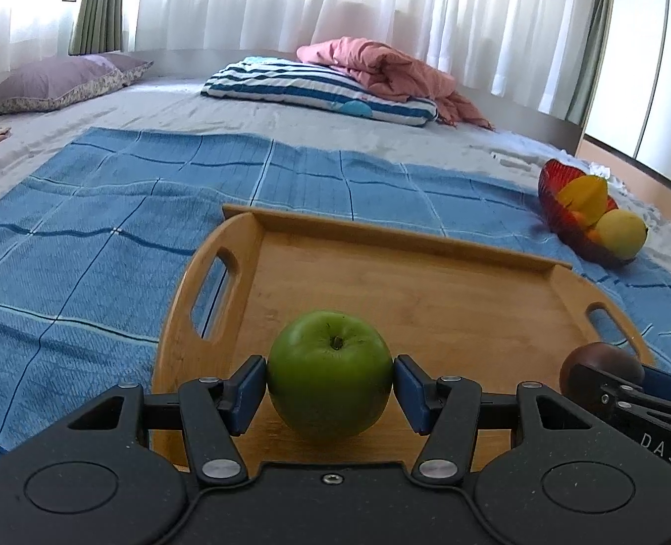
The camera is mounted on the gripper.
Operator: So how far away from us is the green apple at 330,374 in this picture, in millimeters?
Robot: 129 millimeters or so.
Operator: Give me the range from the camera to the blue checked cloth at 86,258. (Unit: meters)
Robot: Approximately 0.245 meters.
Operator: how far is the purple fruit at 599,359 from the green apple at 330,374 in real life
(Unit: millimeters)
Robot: Approximately 158 millimeters.
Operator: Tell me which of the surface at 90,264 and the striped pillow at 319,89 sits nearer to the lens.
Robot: The closer one is the surface at 90,264.
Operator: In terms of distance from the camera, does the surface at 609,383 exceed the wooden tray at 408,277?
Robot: No.
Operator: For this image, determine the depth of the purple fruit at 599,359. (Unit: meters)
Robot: 0.168 meters from the camera.
